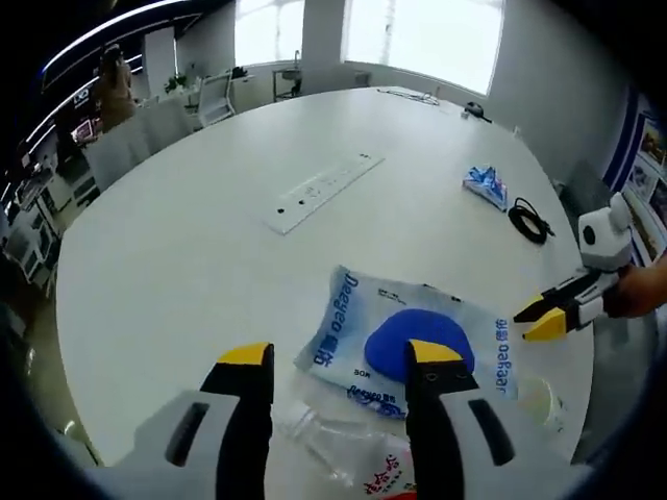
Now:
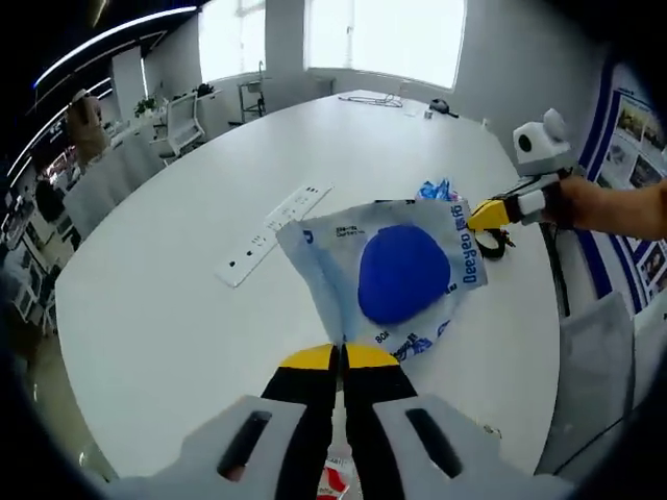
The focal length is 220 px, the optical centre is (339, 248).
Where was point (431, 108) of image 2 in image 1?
[467, 111]
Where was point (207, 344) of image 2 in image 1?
[240, 295]
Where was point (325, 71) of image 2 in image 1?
[362, 65]
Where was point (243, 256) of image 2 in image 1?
[294, 205]
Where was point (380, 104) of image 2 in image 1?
[418, 100]
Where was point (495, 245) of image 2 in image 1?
[537, 231]
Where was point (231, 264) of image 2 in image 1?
[280, 211]
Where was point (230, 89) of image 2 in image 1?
[264, 74]
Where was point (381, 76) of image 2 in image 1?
[417, 76]
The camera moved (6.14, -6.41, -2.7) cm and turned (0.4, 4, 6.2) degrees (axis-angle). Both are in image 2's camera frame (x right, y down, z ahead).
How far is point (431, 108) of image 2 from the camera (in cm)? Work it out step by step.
Same point in image 1: (467, 111)
Lens distortion: too large to triangulate
Depth by eye ≈ 128.2 cm
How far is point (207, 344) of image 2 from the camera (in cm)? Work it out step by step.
Same point in image 1: (240, 295)
Lens distortion: too large to triangulate
Depth by eye ≈ 23.3 cm
